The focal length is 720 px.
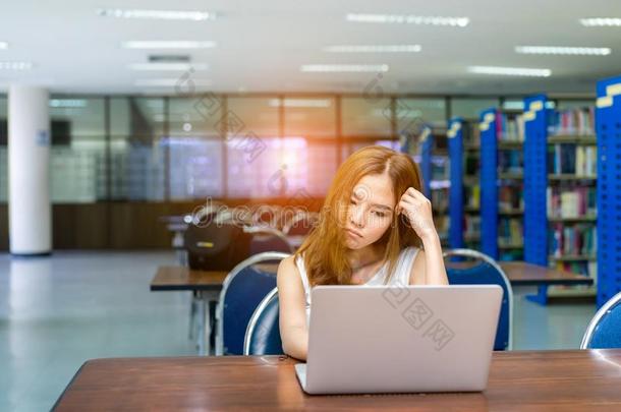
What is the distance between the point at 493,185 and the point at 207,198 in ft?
19.6

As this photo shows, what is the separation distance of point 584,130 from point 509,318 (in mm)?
4507

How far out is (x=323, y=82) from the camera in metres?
10.9

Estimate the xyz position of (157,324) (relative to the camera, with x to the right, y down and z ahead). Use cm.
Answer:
(-119, 92, 558)

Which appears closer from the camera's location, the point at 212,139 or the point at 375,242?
the point at 375,242

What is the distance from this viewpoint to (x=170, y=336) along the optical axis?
5105 millimetres

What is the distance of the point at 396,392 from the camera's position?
1.17 metres

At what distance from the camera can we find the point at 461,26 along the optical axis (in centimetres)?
722

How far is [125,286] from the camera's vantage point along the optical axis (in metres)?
7.72

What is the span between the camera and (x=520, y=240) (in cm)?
761

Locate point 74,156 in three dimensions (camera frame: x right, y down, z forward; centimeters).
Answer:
(-402, -85, 1224)

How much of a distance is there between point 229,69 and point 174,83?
1.69 m

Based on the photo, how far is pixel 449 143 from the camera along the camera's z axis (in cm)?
877

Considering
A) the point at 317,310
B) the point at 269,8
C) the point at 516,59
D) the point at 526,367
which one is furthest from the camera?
the point at 516,59

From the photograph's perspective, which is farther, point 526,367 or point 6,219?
point 6,219

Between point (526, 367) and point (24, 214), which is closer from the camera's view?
point (526, 367)

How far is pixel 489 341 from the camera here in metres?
1.14

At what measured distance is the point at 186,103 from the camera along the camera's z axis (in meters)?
12.4

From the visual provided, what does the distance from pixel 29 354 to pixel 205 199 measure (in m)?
8.05

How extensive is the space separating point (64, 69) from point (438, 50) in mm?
4917

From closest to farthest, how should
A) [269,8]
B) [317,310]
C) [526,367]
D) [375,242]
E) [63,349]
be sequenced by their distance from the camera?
[317,310] < [526,367] < [375,242] < [63,349] < [269,8]

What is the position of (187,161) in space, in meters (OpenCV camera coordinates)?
(-2.13, -0.78, 12.47)

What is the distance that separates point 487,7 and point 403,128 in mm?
5830
